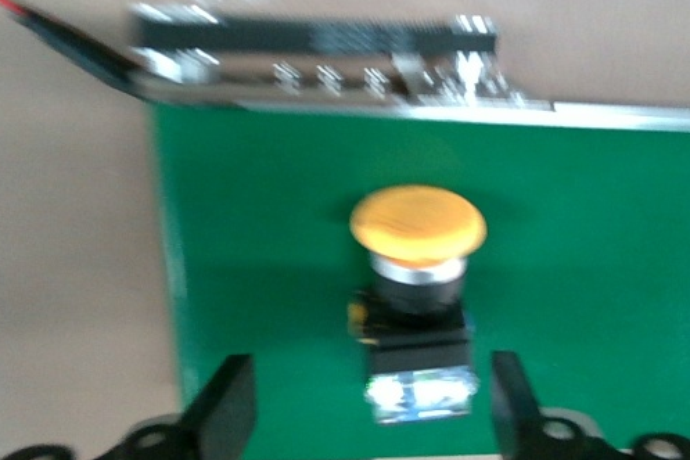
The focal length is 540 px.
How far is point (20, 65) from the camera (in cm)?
22.0
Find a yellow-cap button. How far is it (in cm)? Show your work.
Position in the image: (417, 225)
Opposite edges: (351, 226), (485, 226)
Apparent span = 485 - 351 = 134 px
Actual span ~ 4.5 cm
Distance = focal length * actual span / apparent span = 540 * 4.5 / 134 = 18.1 cm
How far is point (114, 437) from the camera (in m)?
0.293
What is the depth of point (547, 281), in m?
0.199
